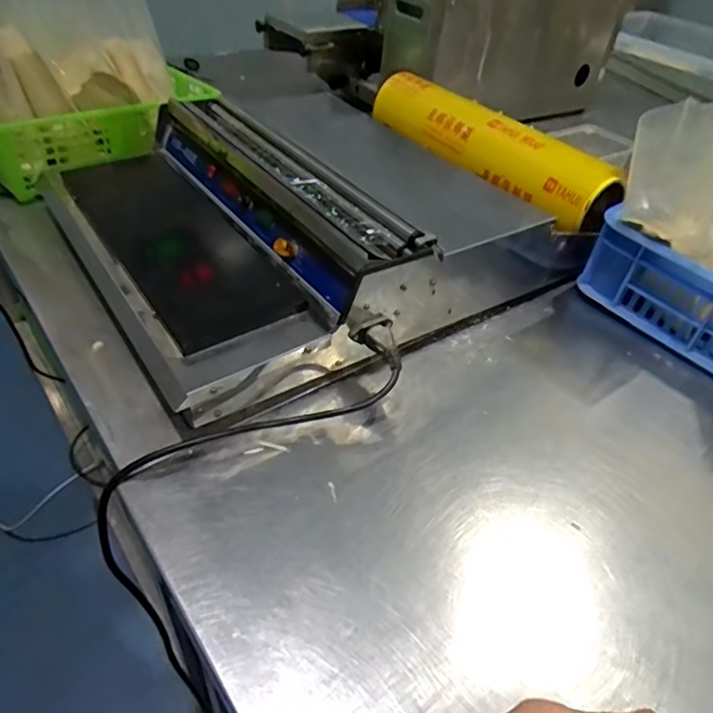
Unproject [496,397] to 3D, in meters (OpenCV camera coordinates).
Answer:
(0.139, 0.041, 0.553)

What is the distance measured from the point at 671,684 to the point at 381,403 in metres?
0.300

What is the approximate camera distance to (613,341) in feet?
2.082

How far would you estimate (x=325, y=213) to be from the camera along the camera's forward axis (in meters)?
0.558

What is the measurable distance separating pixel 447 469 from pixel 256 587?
188mm

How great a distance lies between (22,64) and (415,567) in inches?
30.12

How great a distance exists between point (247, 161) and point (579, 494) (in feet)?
1.619

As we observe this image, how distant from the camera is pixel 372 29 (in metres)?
1.067

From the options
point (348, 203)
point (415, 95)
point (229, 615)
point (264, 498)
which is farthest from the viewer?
point (415, 95)

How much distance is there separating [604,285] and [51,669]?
1.133 m

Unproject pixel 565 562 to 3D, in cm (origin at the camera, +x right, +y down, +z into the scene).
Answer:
(16.0, 15.9, 42.6)

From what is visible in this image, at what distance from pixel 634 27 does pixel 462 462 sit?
214.9cm

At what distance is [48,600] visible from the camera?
41.71 inches

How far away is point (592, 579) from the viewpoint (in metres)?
0.417

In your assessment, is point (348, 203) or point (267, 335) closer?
point (267, 335)

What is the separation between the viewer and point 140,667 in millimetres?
1016

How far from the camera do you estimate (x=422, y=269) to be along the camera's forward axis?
529 millimetres

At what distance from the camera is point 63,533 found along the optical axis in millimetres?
1118

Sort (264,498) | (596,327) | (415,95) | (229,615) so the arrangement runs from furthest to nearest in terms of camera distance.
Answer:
(415,95), (596,327), (264,498), (229,615)

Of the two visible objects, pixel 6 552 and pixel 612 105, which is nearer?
pixel 6 552

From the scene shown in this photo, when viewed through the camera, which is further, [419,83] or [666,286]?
[419,83]

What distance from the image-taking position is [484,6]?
974 mm

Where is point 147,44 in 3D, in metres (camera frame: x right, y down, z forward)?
(-0.302, -0.451, 0.801)
